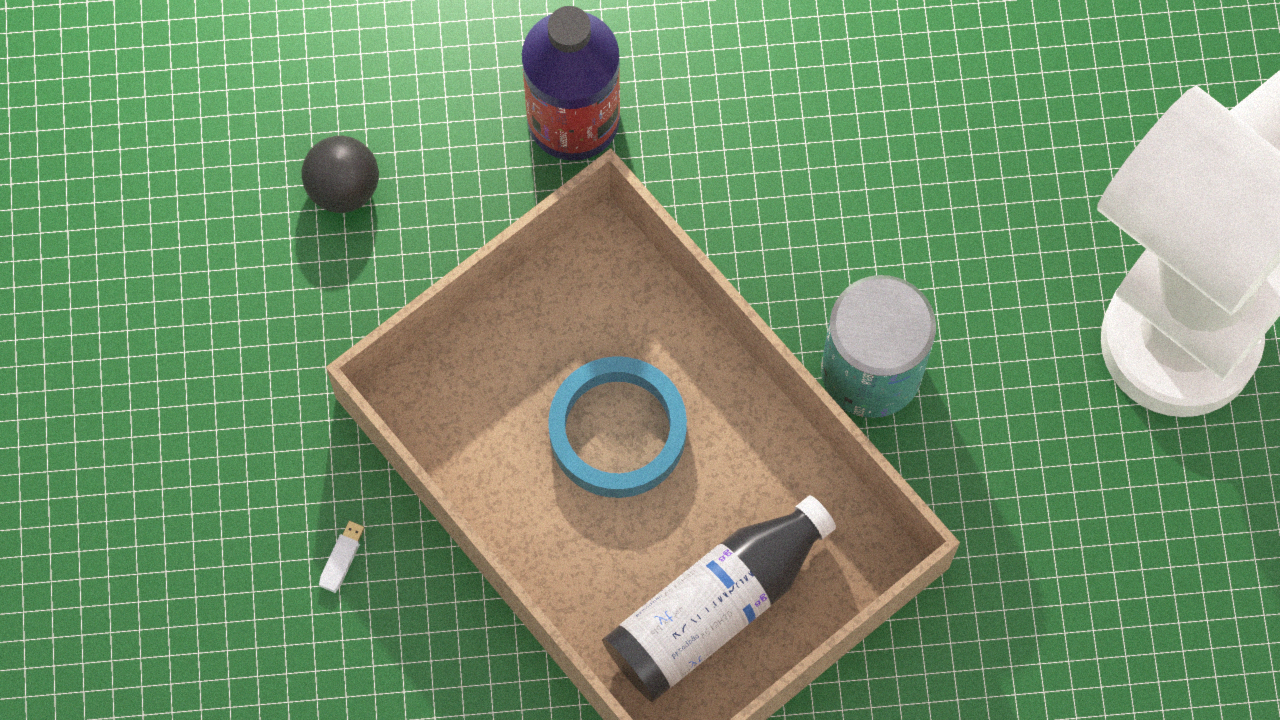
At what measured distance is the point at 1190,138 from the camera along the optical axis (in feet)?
5.297

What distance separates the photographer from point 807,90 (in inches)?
88.25

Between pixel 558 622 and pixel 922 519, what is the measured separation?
0.881 feet

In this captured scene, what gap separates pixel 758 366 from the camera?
217.2 cm

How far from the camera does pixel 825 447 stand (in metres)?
2.153

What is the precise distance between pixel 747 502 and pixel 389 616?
269mm

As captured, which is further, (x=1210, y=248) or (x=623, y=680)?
(x=623, y=680)

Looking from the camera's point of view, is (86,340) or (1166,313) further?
(86,340)

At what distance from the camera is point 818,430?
215.3 centimetres

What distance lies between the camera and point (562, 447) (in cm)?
212.8

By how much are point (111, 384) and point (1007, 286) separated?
66.1 cm

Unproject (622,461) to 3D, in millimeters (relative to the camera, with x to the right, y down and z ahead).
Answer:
(-13, 73, 2149)

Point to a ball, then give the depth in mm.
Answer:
[340, 174], 2161 mm

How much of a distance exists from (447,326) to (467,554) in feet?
0.570

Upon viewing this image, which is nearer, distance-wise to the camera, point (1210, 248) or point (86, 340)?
point (1210, 248)

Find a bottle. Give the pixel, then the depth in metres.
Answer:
(715, 599), 2.061 metres

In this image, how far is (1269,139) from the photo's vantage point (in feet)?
5.375

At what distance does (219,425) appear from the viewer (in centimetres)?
216.0

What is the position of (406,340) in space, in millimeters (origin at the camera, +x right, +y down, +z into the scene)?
(-169, -14, 2150)
